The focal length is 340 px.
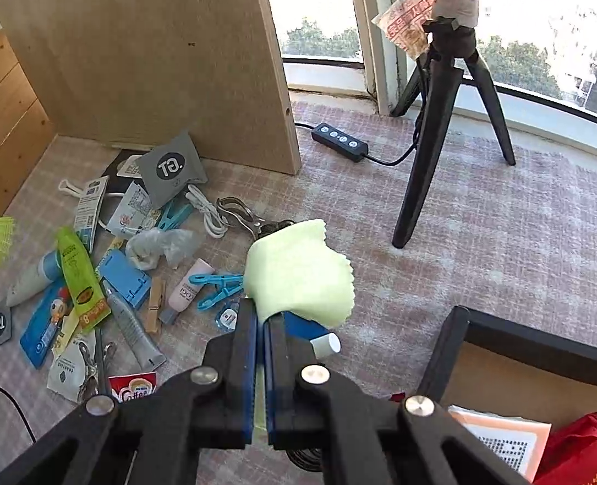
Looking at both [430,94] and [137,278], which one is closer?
[430,94]

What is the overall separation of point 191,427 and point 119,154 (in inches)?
19.17

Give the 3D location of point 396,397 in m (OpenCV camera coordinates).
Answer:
(0.078, 0.119, 0.236)

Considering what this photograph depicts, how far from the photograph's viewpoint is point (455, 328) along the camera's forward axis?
8.28 inches

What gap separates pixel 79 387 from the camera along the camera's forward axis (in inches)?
10.83

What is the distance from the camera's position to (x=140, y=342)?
30.1cm

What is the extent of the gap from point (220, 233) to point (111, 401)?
28.1cm

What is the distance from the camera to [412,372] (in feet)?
0.81

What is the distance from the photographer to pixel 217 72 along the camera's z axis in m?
0.29

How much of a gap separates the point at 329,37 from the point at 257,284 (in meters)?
0.36

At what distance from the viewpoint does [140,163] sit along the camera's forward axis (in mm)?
369

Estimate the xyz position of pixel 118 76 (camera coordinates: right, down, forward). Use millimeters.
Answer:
(-221, -206, 341)

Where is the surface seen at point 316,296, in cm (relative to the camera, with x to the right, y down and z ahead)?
(0.7, 2.1, 12.8)

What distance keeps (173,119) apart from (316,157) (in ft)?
0.58

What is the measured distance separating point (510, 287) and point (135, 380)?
35.4cm

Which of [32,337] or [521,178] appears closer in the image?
[521,178]

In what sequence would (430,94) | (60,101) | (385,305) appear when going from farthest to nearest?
1. (60,101)
2. (385,305)
3. (430,94)

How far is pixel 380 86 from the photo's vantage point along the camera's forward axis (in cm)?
33.5

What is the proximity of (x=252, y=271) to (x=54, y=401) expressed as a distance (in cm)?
35.8

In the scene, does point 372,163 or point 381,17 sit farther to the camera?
point 372,163

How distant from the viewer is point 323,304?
0.13 m

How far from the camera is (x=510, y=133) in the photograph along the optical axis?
1.046 feet

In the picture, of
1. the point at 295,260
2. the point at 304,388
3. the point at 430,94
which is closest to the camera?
the point at 304,388
